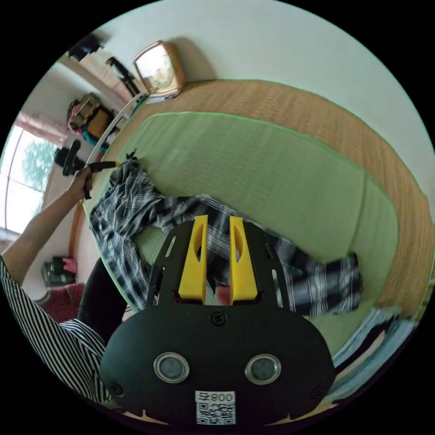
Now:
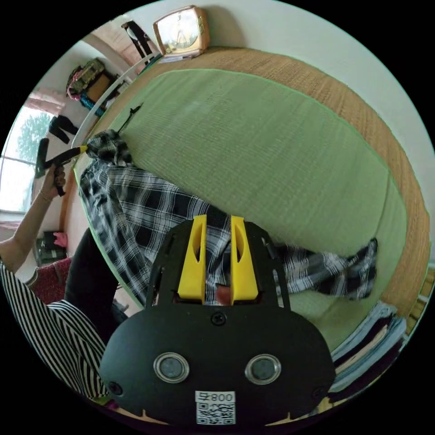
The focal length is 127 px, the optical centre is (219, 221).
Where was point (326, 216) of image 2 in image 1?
[294, 235]
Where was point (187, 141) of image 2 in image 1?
[171, 185]
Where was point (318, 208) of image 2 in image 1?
[284, 229]
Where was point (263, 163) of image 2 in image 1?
[229, 197]
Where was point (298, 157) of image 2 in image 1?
[261, 185]
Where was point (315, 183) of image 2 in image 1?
[278, 206]
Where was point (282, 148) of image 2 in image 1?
[245, 180]
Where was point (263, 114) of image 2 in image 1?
[228, 151]
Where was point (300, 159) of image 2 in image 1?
[262, 187]
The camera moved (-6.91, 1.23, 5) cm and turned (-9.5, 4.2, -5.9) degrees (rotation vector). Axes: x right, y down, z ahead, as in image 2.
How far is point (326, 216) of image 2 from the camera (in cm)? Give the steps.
In image 1: (294, 235)
Lens distortion: too large to triangulate
Estimated depth ≈ 18.3 cm
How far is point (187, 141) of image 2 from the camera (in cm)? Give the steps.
In image 1: (171, 185)
Lens distortion: too large to triangulate
Estimated depth ≈ 24.1 cm
